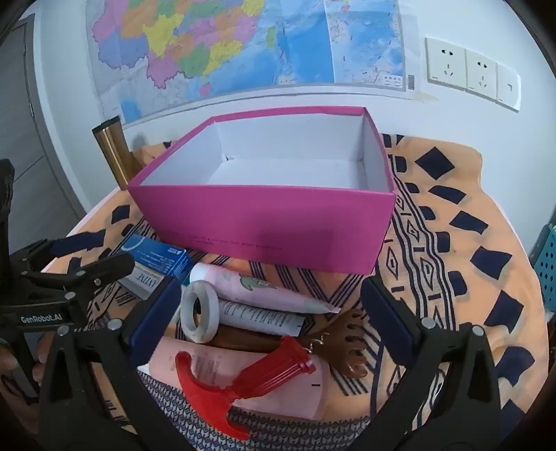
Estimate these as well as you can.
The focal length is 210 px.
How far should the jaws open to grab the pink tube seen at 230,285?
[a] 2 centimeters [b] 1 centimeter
a
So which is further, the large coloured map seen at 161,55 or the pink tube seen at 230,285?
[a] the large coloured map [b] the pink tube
a
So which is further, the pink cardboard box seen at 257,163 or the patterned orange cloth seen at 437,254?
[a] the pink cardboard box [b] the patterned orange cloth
a
